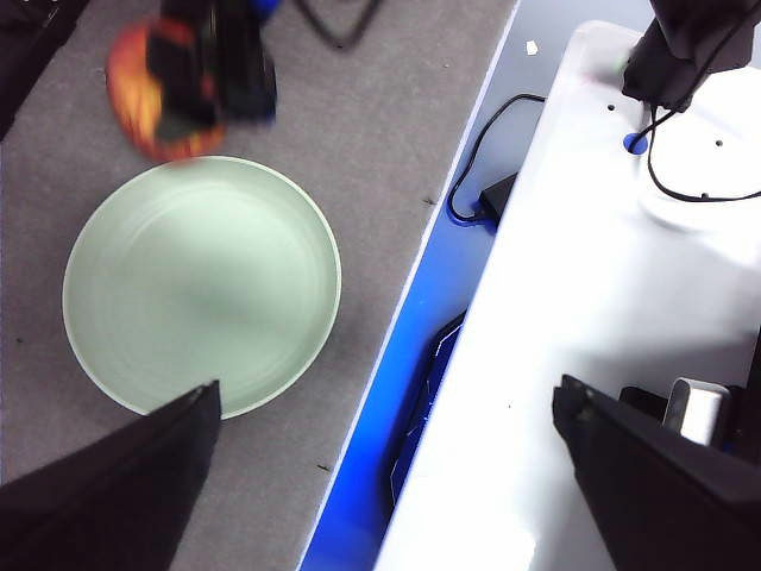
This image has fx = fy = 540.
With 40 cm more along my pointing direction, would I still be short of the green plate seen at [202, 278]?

No.

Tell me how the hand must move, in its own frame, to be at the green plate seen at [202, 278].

14.5 cm left; 7.0 cm down; 28.0 cm forward.

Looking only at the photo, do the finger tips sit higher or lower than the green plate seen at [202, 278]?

Lower.

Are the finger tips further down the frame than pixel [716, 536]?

No.

